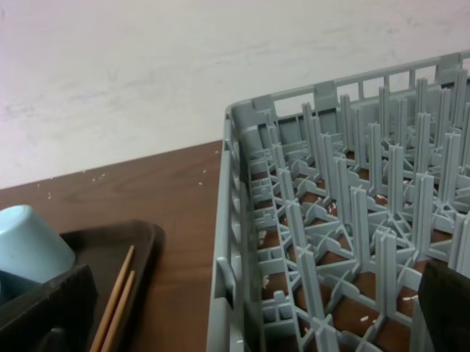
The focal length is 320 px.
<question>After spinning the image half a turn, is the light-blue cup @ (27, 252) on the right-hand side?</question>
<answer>Yes</answer>
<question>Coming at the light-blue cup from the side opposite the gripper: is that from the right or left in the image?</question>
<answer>Left</answer>
